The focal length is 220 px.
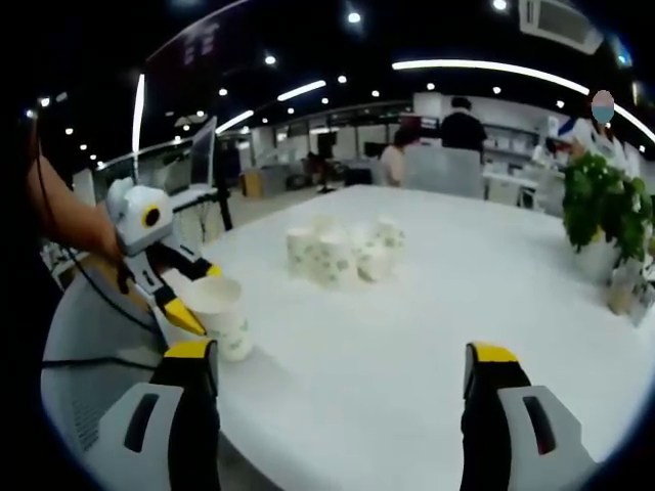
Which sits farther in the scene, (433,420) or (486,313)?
(486,313)

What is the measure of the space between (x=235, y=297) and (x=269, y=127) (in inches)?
237.02

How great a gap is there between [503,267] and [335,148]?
17.672 feet

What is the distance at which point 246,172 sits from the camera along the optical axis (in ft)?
15.639

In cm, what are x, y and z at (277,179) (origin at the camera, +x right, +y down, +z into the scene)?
(-147.7, -169.6, 499.3)

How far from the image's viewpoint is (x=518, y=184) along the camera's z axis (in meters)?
1.937

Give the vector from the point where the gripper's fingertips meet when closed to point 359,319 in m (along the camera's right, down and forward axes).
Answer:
(0.018, 0.043, 0.162)

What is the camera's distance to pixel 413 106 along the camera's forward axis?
4.137 metres

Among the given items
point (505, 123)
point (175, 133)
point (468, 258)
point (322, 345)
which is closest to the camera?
point (322, 345)

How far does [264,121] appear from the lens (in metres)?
4.853

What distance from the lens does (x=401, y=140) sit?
2248mm

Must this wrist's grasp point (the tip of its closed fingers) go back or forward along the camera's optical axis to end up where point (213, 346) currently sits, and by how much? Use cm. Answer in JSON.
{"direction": "back", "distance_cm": 3.6}

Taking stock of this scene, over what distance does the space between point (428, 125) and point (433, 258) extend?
295.7 cm

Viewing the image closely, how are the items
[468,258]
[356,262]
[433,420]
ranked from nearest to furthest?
[433,420], [356,262], [468,258]

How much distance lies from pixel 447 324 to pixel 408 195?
84.4cm

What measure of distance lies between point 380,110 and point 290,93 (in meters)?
2.235

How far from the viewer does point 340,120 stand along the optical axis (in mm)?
4908

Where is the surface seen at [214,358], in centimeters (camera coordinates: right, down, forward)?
(-6.3, 5.6, 8.7)

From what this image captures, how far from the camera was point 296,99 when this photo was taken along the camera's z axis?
4674mm

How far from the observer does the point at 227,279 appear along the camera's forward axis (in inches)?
8.57

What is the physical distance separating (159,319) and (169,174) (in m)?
5.884

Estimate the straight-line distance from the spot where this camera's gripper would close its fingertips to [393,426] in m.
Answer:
0.117

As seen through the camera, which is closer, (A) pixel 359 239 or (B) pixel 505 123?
(A) pixel 359 239

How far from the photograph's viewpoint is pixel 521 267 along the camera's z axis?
35.3 centimetres

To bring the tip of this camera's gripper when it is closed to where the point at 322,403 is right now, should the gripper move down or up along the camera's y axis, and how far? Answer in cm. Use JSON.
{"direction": "down", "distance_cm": 9.9}

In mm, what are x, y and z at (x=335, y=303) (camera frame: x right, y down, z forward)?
(-5, 83, 325)

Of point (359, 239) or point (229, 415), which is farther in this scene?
point (359, 239)
